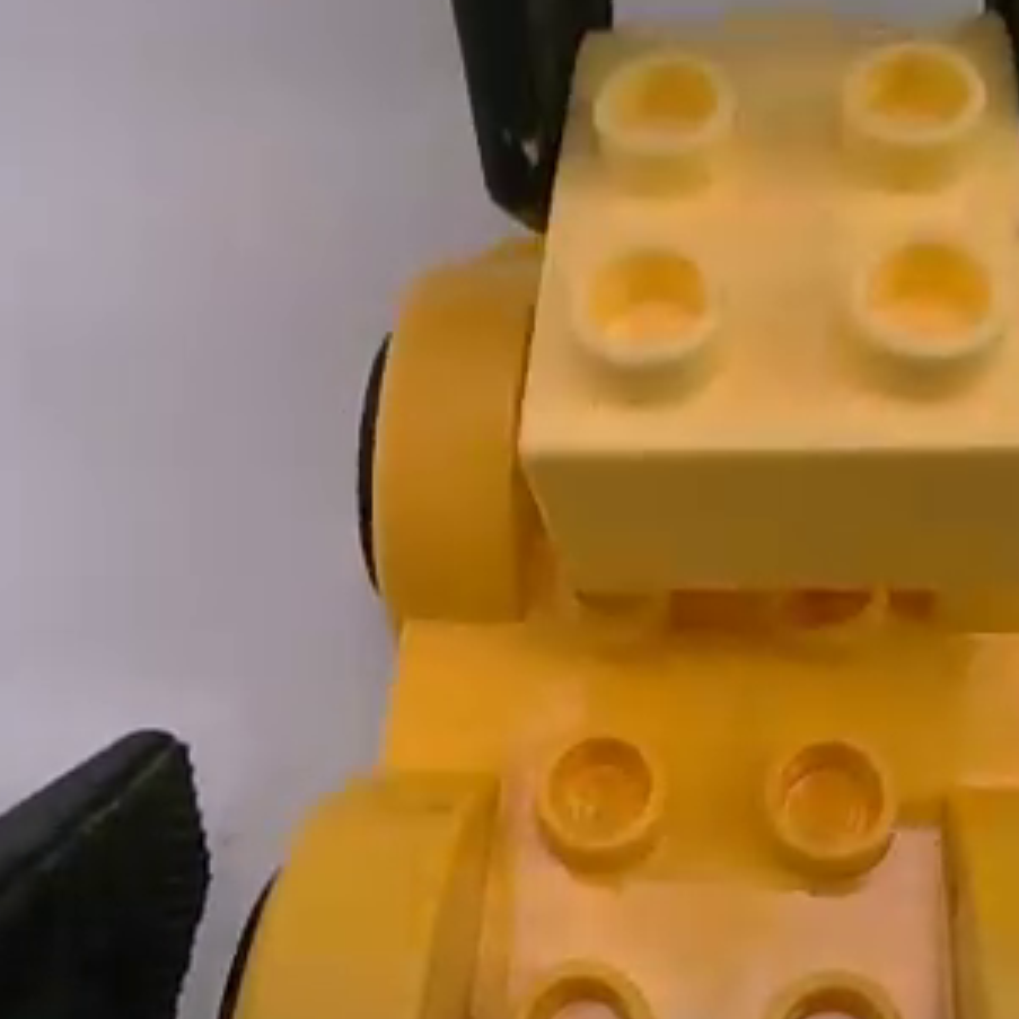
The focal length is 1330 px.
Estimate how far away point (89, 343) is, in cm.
15.0
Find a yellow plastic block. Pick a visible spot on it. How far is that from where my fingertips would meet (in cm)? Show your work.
Where the fingertips would meet: at (706, 797), depth ~ 9.5 cm
Yellow plastic block: at (800, 380), depth ~ 7.9 cm
Forward = object depth - fingertip depth = 7.9 - 9.5 = -1.6 cm
Right of the fingertips ~ 0.6 cm
Down from the fingertips ~ -3.1 cm
Total distance = sqrt(forward**2 + right**2 + down**2) = sqrt((-1.6)**2 + 0.6**2 + (-3.1)**2) = 3.5 cm
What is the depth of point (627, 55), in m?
0.095
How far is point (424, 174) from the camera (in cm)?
16.4
